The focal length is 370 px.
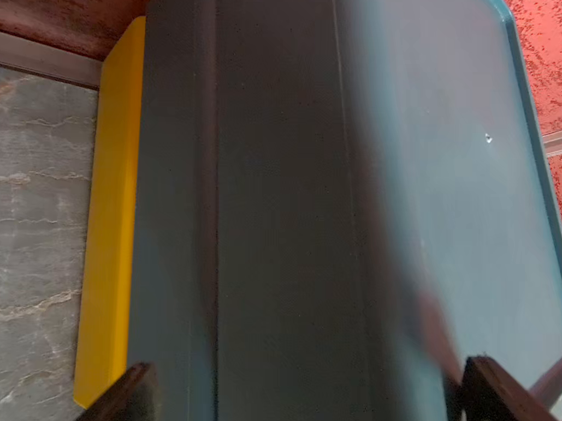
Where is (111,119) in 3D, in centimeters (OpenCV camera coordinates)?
(-10.2, -5.3, 23.0)

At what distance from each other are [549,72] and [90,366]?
0.474 meters

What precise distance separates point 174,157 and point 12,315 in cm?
14.1

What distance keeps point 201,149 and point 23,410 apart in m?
0.179

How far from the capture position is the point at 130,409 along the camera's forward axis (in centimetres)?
8.9

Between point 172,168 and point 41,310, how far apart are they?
13.4 centimetres

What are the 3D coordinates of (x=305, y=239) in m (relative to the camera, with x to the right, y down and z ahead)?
(0.007, 0.007, 0.099)

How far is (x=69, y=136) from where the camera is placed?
253mm

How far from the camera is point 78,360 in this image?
233mm

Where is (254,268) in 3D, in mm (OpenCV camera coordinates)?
(-8, 16, 115)

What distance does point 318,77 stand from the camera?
99mm

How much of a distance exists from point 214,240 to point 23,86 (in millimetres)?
192

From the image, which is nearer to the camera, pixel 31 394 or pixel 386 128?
pixel 386 128

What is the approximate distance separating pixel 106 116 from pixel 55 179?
0.049 m

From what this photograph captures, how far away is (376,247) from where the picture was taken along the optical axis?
8.3cm

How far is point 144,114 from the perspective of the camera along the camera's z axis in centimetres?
19.6

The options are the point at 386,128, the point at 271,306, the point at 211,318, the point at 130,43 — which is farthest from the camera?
the point at 130,43

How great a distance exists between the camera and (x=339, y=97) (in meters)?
0.092

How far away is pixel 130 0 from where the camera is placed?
0.763 feet

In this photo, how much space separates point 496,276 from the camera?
4.97 inches

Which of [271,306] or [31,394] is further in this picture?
[31,394]

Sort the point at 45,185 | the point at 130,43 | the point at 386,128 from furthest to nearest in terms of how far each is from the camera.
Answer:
the point at 45,185, the point at 130,43, the point at 386,128

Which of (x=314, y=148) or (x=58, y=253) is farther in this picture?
(x=58, y=253)
